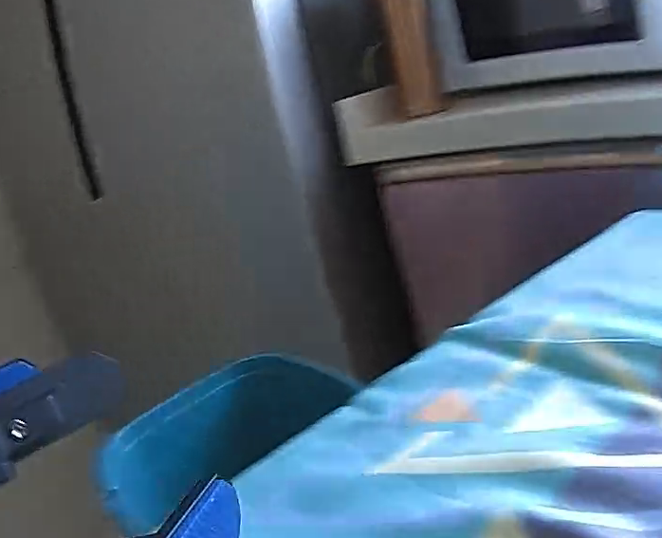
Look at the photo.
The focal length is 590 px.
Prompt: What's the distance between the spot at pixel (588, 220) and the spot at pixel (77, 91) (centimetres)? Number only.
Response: 84.0

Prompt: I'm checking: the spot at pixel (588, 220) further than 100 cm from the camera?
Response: no

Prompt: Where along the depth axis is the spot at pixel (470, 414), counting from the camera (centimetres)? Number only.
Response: 26.3

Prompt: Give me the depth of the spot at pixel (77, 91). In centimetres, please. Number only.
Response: 91.7

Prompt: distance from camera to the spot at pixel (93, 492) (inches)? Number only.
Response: 56.2

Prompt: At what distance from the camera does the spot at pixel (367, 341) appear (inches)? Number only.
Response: 31.9

